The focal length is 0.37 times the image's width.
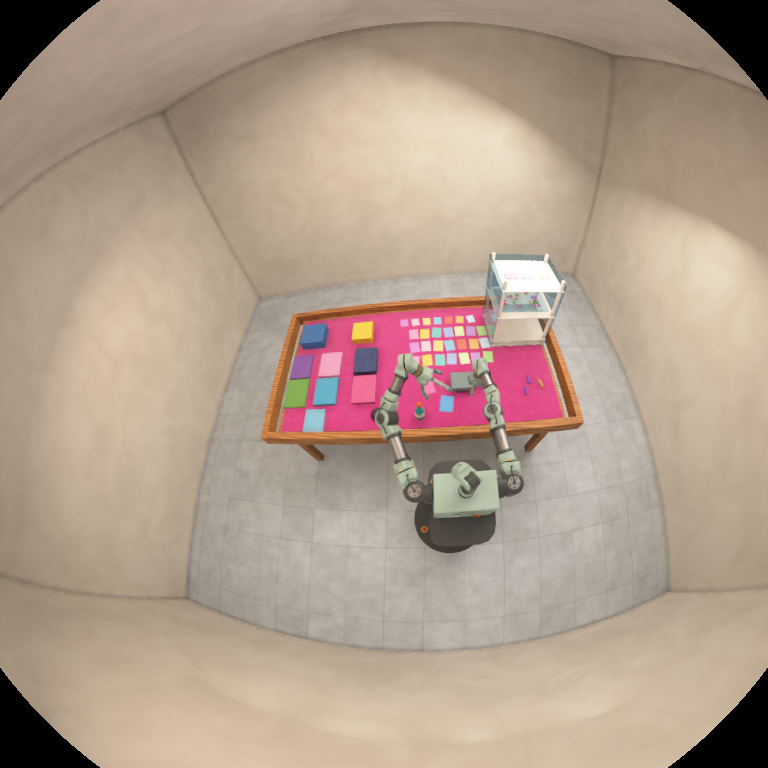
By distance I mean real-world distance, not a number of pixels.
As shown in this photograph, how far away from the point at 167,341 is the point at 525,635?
4.172m

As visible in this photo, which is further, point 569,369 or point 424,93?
point 569,369

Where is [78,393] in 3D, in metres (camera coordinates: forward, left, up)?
(1.277, 2.289, -0.071)

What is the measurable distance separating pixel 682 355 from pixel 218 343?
4919 mm

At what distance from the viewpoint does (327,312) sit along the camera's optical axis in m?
2.424

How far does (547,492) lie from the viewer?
2.074m

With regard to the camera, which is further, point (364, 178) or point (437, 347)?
point (364, 178)

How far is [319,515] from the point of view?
230.0 centimetres

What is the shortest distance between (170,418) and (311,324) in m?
1.724

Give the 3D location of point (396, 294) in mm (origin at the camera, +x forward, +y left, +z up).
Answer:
(3600, -162, 1158)

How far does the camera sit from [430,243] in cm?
328.2

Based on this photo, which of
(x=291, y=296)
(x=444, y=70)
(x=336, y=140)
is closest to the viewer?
(x=444, y=70)

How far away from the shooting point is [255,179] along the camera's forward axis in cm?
246.5

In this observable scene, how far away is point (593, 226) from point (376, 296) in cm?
305.6

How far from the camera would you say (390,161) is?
2.385 metres

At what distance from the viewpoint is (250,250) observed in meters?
3.322

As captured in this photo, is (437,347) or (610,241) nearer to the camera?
(437,347)

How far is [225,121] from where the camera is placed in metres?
1.779

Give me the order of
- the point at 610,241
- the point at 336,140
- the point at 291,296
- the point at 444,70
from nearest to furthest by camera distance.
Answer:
1. the point at 444,70
2. the point at 336,140
3. the point at 610,241
4. the point at 291,296

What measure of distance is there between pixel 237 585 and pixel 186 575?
27.44 inches

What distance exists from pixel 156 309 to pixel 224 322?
3.759 ft

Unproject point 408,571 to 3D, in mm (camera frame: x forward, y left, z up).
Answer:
(1949, -195, -1491)

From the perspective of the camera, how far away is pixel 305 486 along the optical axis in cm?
246.0
